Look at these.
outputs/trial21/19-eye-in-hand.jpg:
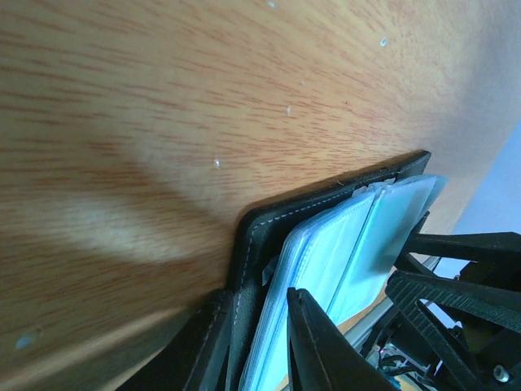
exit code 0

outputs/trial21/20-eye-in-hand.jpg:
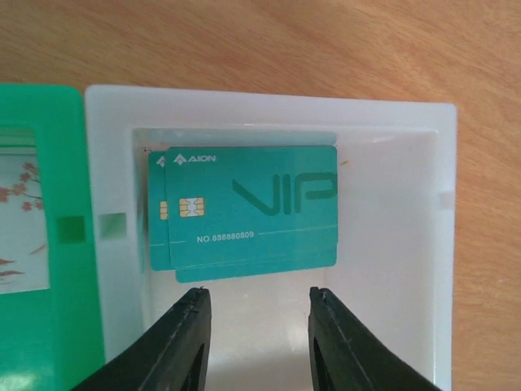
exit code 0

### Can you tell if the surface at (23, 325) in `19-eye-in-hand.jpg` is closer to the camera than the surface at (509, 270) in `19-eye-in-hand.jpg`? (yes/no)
Yes

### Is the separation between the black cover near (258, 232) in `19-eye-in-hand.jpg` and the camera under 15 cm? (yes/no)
Yes

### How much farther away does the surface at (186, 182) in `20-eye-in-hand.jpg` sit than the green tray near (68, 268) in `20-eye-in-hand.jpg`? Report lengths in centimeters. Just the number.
6.5

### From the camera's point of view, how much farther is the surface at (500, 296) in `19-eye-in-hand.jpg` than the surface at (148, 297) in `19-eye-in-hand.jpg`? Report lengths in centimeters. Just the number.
7.2

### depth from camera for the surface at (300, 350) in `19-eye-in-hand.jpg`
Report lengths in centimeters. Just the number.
7.3

